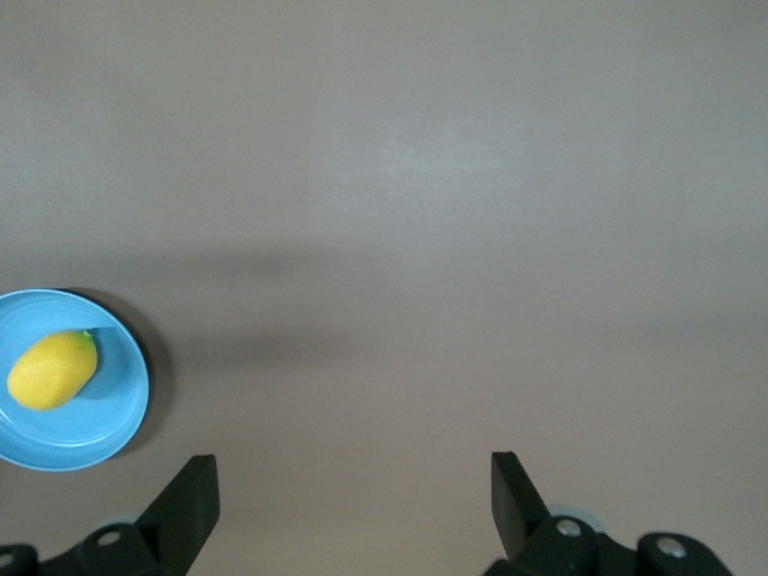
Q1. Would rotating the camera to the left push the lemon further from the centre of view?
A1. no

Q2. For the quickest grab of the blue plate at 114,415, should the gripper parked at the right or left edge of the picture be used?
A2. left

